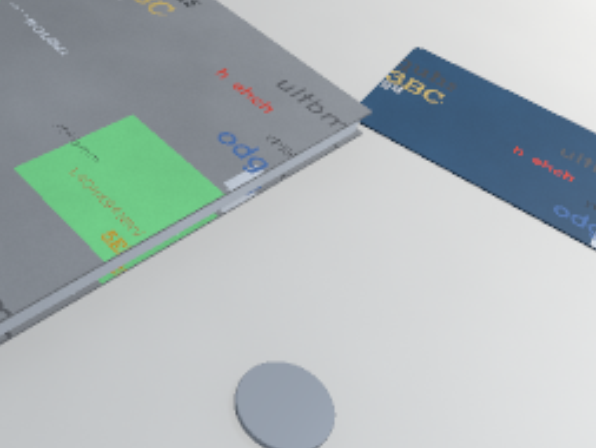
> What's the straight distance from the card near (x=514, y=149) over to the coin near (x=283, y=409)? A rough figure will do.
The direct distance between the card near (x=514, y=149) and the coin near (x=283, y=409) works out to 13 centimetres.
> I want to know how far the card near (x=514, y=149) is from the camera. A rough figure will do.
In camera coordinates, the card near (x=514, y=149) has a depth of 25 centimetres.
> How far does the coin near (x=283, y=409) lie from the point of view of this shot? A rough figure will do.
The range from the camera to the coin near (x=283, y=409) is 16 centimetres.
> What is the distance between the camera and the point at (x=399, y=86)? A rough figure will do.
The point at (x=399, y=86) has a depth from the camera of 26 centimetres.
